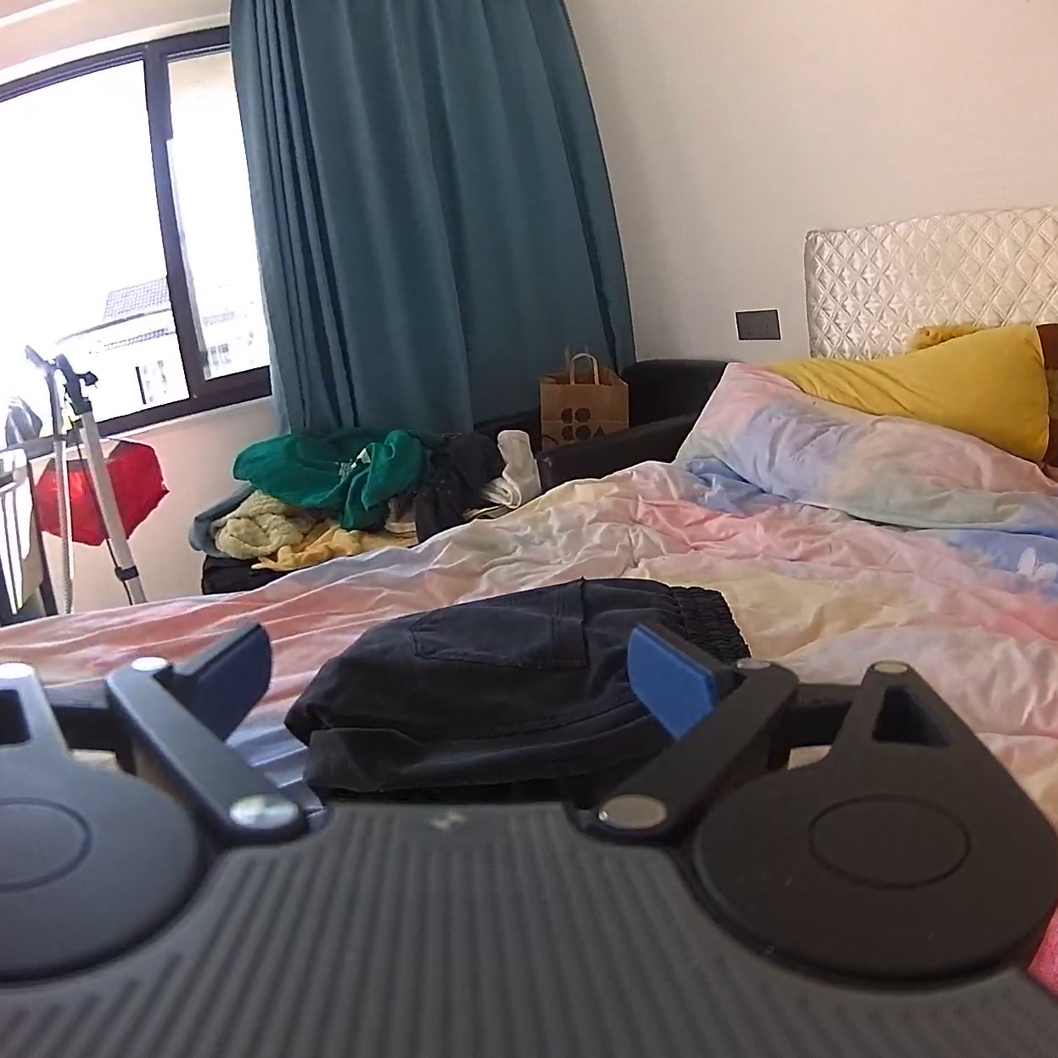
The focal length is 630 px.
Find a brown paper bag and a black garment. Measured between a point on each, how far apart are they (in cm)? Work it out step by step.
Brown paper bag: at (584, 405), depth ≈ 203.6 cm
Black garment: at (461, 466), depth ≈ 175.3 cm
Offset in the image plane ≈ 45.7 cm
Depth offset = 203.6 - 175.3 = 28.3 cm
Straight-line distance = √(offset in the image plane² + depth offset²) = √(45.7² + 28.3²) = 53.8 cm
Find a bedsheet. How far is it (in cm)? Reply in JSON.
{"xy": [853, 539], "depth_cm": 71.9}
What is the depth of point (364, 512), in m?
1.75
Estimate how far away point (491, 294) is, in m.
2.19
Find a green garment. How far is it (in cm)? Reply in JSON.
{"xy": [348, 473], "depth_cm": 178.9}
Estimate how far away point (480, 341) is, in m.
2.20
